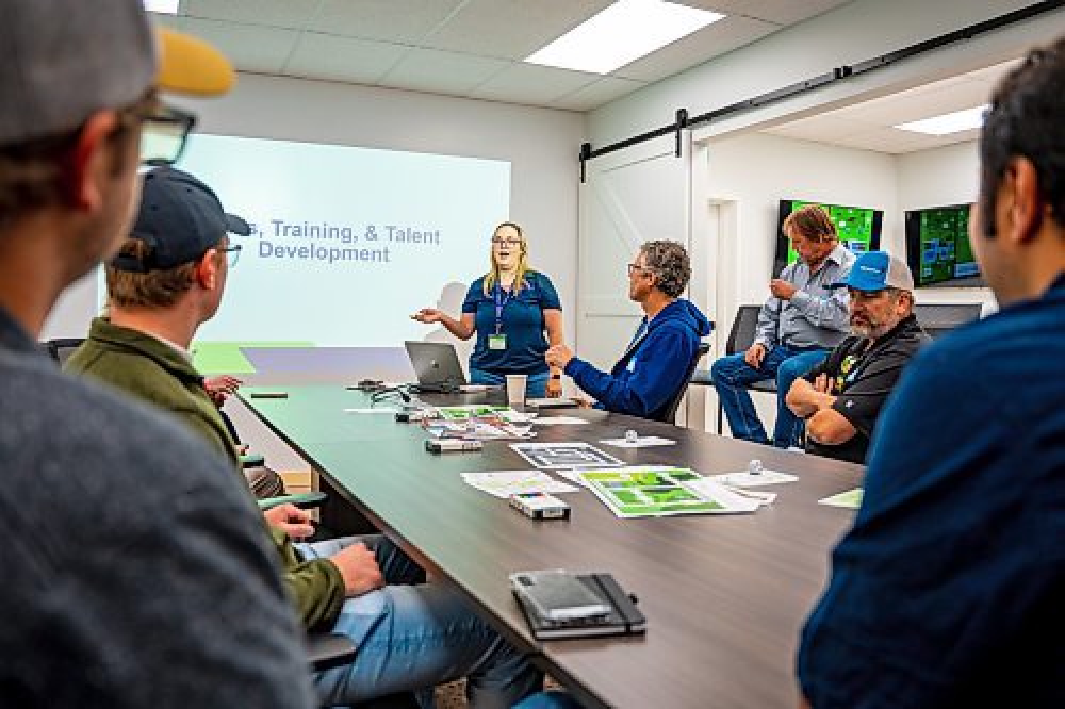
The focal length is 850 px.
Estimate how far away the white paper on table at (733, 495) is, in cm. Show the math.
Endpoints: (682, 482), (767, 506)
Real span ≈ 17.6 cm
Apparent span = √((767 - 682)² + (506 - 482)²) = 88 px
Depth = focal length × real span / apparent span = 850 × 17.6 / 88 = 170.0 cm
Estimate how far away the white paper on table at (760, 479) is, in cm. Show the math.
Endpoints: (716, 481), (797, 476)
Real span ≈ 17.7 cm
Apparent span = √((797 - 716)² + (481 - 476)²) = 81 px
Depth = focal length × real span / apparent span = 850 × 17.7 / 81 = 185.7 cm
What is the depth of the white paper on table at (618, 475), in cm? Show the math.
Endpoints: (559, 472), (676, 470)
Real span ≈ 26.3 cm
Apparent span = √((676 - 559)² + (472 - 470)²) = 117 px
Depth = focal length × real span / apparent span = 850 × 26.3 / 117 = 191.1 cm
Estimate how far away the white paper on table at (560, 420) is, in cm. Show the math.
Endpoints: (532, 421), (587, 420)
Real span ≈ 18.3 cm
Apparent span = √((587 - 532)² + (421 - 420)²) = 55 px
Depth = focal length × real span / apparent span = 850 × 18.3 / 55 = 282.8 cm
